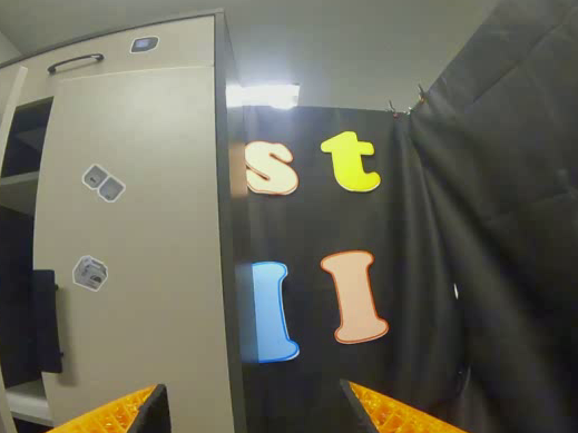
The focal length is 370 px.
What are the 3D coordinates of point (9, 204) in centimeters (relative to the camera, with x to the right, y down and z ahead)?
(-58.5, -4.0, 57.5)

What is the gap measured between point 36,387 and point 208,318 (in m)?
0.517

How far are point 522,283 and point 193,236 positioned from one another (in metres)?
0.800

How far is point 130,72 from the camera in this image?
1.399 feet

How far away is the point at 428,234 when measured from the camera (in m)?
1.098

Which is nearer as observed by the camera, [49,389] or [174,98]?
[49,389]

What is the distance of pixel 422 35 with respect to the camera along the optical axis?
6.400 ft

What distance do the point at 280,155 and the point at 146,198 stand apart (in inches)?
30.29

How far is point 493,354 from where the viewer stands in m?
0.794

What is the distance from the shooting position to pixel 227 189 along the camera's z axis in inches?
16.64

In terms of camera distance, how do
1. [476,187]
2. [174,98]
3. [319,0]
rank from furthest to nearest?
[319,0], [476,187], [174,98]

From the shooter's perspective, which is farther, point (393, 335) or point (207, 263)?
point (393, 335)

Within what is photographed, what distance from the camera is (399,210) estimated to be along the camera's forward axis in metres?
1.150

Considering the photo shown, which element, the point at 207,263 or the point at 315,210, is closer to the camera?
the point at 207,263

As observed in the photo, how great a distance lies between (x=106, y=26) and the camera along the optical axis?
1.797m

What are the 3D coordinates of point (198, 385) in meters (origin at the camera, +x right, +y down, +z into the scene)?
(-0.102, 0.225, 0.361)

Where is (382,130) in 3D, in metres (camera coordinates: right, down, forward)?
(0.363, -0.373, 1.290)

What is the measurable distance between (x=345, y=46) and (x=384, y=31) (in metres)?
0.295

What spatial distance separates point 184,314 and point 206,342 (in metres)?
0.046

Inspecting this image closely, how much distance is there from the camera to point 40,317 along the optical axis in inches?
12.02

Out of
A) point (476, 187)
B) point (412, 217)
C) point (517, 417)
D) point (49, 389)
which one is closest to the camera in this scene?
point (49, 389)

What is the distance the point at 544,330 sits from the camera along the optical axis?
648 mm

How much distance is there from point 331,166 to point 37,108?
2.924 feet
